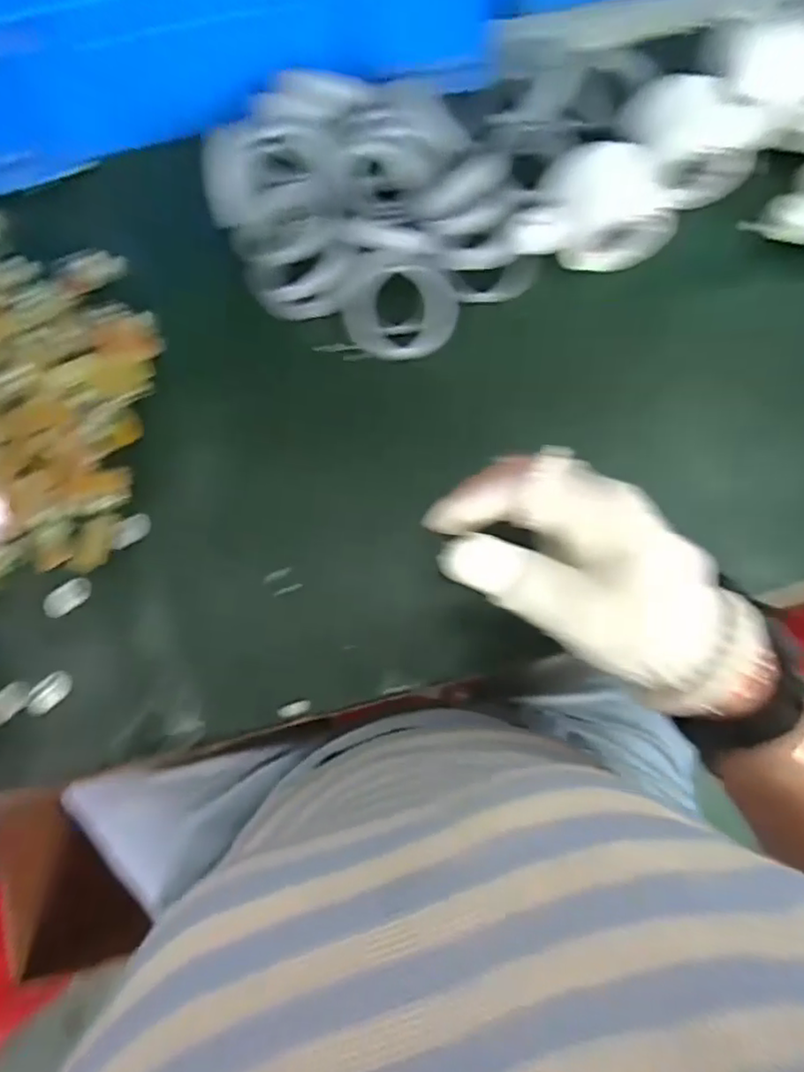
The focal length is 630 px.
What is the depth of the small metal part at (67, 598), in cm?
38.4
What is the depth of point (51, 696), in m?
0.372
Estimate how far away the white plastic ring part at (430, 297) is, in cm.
40.9
